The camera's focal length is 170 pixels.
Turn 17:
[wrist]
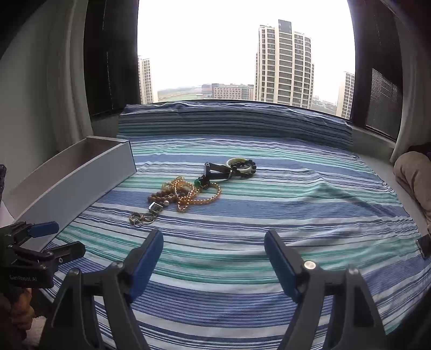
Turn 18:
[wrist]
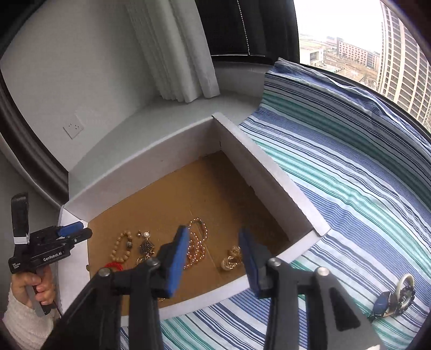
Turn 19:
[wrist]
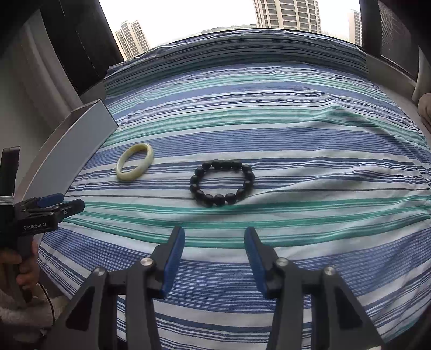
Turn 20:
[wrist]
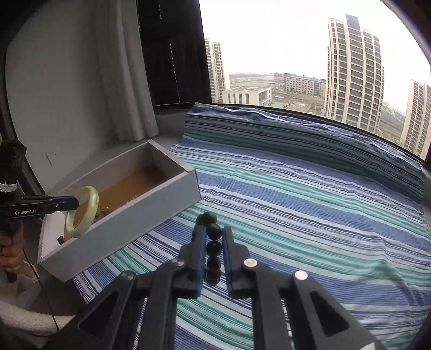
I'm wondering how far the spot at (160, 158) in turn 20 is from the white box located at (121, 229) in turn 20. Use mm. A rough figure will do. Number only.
281
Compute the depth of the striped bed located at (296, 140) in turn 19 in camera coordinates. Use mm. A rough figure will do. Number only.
217
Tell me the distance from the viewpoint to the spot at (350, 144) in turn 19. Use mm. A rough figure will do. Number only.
188
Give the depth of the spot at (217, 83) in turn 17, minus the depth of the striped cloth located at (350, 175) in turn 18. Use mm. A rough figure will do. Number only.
472
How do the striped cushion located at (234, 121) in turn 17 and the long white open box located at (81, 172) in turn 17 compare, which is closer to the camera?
long white open box
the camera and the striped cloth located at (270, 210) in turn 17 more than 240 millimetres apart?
Yep.
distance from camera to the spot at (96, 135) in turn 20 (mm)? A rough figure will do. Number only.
877
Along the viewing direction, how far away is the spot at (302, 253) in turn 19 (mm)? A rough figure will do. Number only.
136
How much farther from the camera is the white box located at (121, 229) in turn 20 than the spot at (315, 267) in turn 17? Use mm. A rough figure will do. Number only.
263
